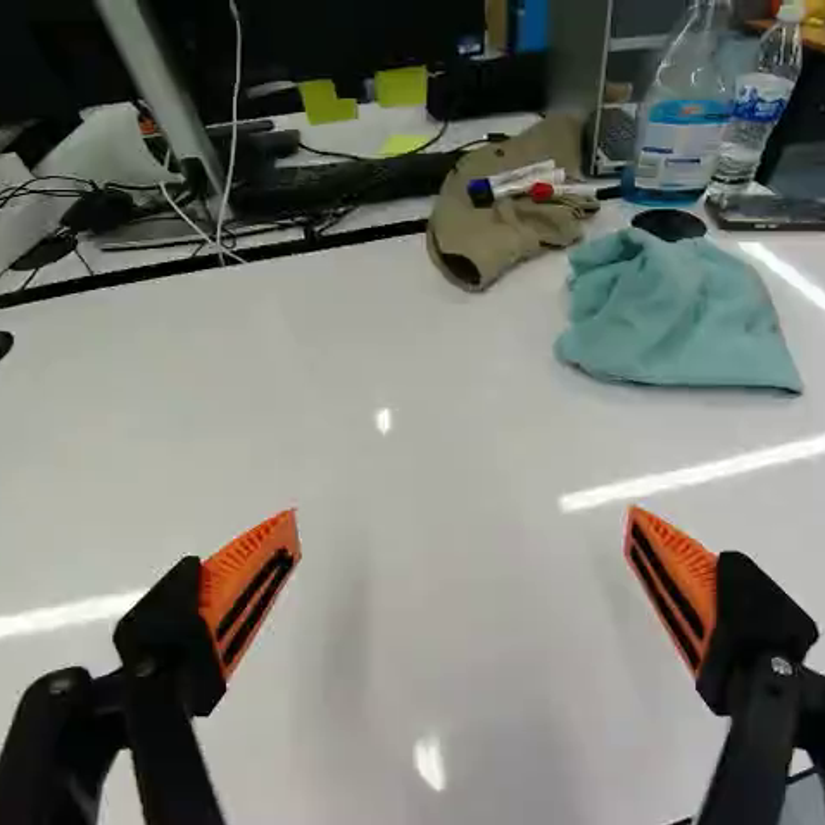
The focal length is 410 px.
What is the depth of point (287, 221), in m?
0.57
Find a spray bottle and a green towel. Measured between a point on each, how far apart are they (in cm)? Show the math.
Spray bottle: pixel (682, 123), depth ≈ 48.9 cm
Green towel: pixel (675, 318), depth ≈ 34.8 cm
Gap in the image plane ≈ 28.8 cm
Depth gap = 48.9 − 34.8 = 14.1 cm
Total distance = √(gap in the image plane² + depth gap²) = √(28.8² + 14.1²) = 32.1 cm
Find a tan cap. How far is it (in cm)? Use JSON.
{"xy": [484, 226], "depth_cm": 50.7}
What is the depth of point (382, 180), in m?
0.61
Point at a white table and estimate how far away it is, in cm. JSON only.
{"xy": [373, 399], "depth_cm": 36.3}
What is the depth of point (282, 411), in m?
0.36
